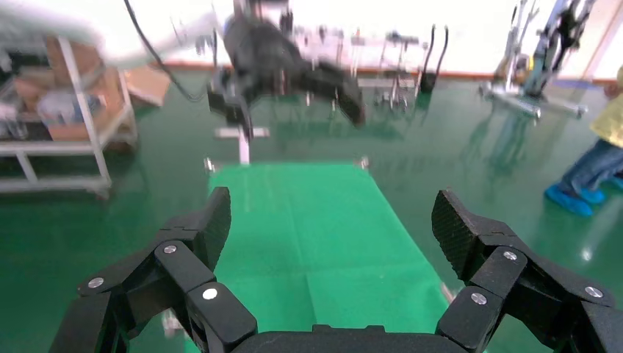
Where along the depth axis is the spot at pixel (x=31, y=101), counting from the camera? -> approximately 1.51 m
